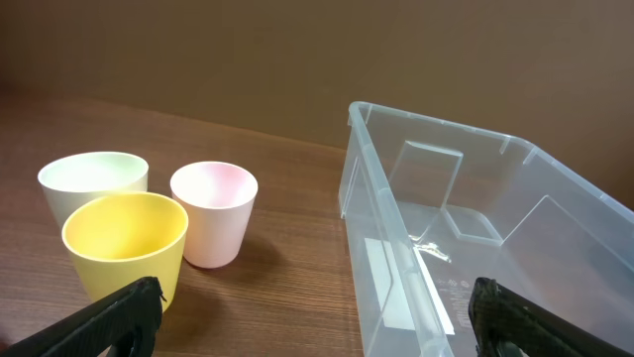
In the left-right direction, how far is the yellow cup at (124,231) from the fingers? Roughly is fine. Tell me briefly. About 0.15 m to the left, I think.
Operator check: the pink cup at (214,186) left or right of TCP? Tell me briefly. Looks like left.
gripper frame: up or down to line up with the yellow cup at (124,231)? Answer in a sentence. It's down in the gripper's frame.
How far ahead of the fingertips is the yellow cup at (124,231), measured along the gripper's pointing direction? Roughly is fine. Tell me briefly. 0.14 m along the approach axis.
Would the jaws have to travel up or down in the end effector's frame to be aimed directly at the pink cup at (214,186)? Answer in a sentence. You'd move down.
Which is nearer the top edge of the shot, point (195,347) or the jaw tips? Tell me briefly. The jaw tips are closer to the top edge than point (195,347).
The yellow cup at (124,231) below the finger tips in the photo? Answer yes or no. No.
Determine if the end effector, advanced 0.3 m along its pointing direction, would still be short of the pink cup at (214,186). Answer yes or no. No.
